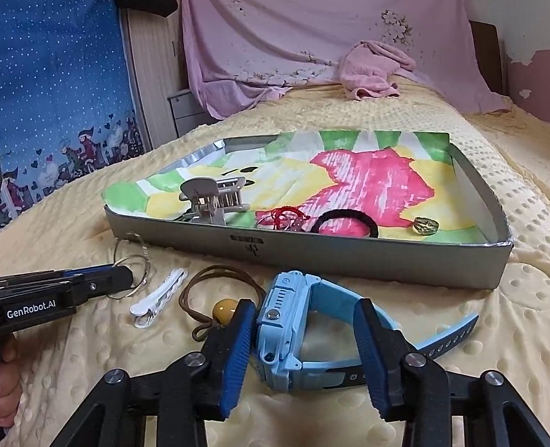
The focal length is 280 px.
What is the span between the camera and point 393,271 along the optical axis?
5.82 inches

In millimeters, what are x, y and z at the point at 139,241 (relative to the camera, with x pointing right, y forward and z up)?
(-125, 236, -15)

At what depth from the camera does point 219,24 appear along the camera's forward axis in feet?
4.288

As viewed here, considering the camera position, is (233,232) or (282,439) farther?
(233,232)

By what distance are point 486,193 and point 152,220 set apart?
0.272m

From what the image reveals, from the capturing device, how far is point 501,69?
1.020 m

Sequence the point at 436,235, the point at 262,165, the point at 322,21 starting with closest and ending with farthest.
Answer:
the point at 436,235
the point at 262,165
the point at 322,21

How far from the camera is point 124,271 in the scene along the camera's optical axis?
182mm

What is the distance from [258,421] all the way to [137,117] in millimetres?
1459

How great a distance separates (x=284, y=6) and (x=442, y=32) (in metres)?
0.907

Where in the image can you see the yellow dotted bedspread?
(549, 293)

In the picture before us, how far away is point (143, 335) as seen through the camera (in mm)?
143

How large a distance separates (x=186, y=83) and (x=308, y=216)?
1.549 metres

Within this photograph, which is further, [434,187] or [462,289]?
[434,187]

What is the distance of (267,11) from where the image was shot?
1.283m

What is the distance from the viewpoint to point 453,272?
5.21 inches

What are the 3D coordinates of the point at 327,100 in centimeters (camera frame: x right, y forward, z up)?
(19.4, 99.7, 47.9)

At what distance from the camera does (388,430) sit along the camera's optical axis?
0.079 metres
